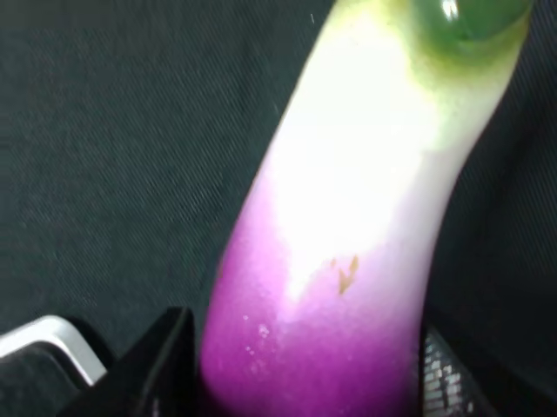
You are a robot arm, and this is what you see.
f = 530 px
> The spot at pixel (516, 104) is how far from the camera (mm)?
About 222 mm
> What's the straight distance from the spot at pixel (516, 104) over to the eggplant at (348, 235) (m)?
About 0.169 m
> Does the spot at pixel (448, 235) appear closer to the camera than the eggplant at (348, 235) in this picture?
No
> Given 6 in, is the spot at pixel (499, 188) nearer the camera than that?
No
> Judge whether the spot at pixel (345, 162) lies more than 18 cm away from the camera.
No
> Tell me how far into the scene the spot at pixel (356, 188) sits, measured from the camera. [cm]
About 8.5 cm
